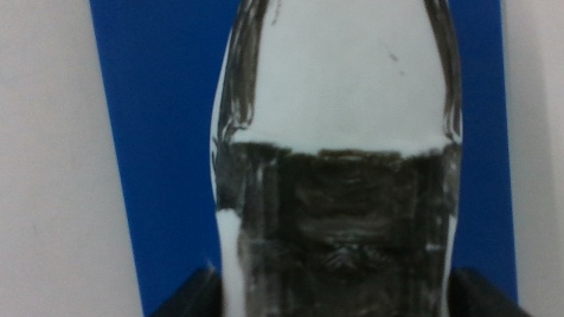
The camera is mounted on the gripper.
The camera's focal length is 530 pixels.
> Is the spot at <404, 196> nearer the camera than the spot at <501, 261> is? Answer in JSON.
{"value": true}
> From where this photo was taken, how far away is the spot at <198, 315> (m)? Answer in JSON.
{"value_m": 0.096}
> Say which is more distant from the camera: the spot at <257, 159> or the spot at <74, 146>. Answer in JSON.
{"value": "spot at <74, 146>"}
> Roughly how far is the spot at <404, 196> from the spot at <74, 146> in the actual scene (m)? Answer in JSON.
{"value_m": 0.090}
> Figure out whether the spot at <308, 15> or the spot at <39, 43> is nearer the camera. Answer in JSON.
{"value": "spot at <308, 15>"}
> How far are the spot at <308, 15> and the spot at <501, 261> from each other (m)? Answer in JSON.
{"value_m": 0.090}
